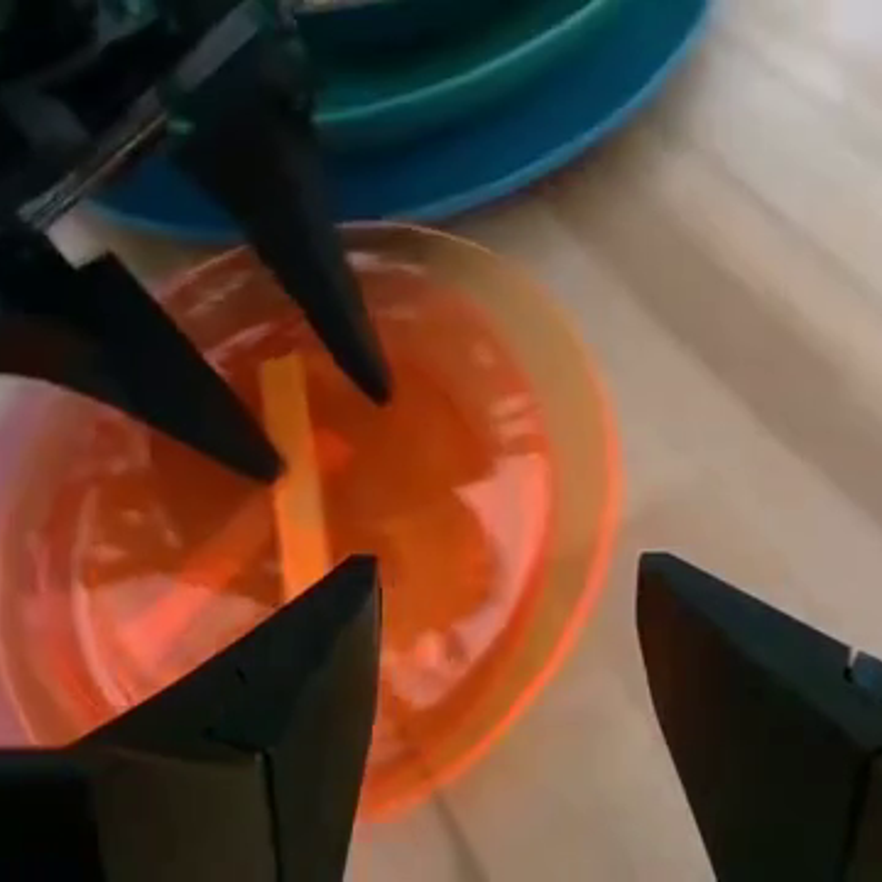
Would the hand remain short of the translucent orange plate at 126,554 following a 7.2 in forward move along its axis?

no

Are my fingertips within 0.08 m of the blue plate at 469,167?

no

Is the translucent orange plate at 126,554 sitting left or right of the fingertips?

Left, I think.

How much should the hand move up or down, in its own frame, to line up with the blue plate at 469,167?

The up/down move of the end effector in its own frame that lines it up with the blue plate at 469,167 is 2.0 in up.

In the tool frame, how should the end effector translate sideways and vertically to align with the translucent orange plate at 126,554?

The gripper should go 3.7 in left and 1.8 in down.

